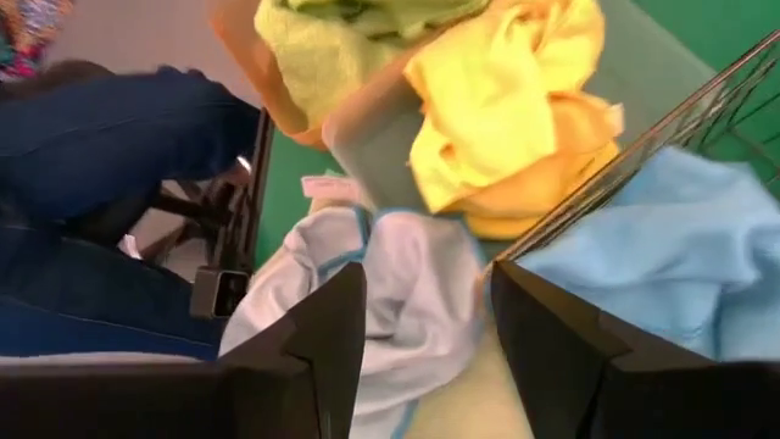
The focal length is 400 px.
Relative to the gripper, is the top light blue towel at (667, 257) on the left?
No
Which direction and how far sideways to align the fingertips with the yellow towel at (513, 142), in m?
0.074 m right, more or less.
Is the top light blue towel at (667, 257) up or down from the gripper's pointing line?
Move down.
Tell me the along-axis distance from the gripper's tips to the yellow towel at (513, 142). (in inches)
The yellow towel at (513, 142) is 6.8 in ahead.
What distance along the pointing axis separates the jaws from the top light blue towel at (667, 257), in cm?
I'd say 10.6 cm.
